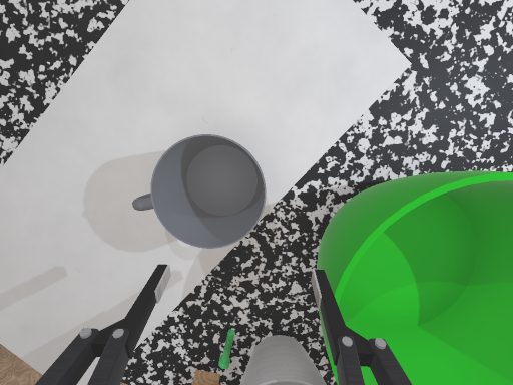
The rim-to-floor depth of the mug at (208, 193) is 72 mm.
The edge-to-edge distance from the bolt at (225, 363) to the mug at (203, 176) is 126 mm.
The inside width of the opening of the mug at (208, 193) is 83 mm.
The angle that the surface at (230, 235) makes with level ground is 87 deg.
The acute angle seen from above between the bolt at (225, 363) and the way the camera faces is 9 deg.
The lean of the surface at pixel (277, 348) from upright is 15 deg.
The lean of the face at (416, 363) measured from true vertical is 11 deg.
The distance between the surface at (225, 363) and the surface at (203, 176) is 207 mm.
